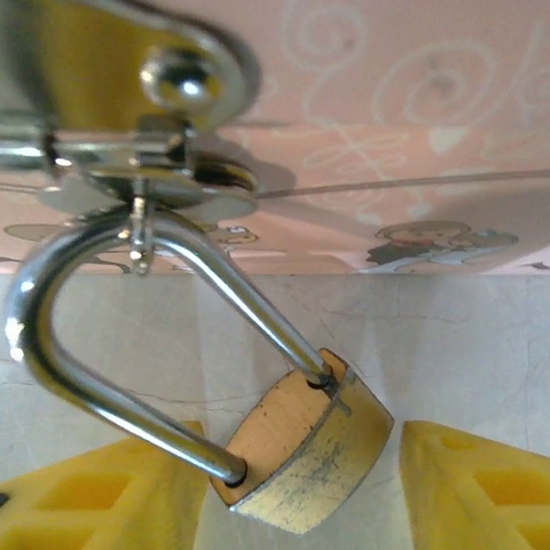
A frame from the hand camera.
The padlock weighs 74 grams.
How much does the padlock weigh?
The padlock weighs 74 grams.
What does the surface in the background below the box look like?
It is a plain, light grey surface with a few thin crack-like lines.
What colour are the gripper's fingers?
Yellow
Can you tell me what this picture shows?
A padlock with a long metal shackle hangs from the metal latch of a pink patterned box, with two yellow gripper fingers at the bottom of the view.
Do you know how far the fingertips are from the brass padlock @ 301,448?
About 0.8 inches
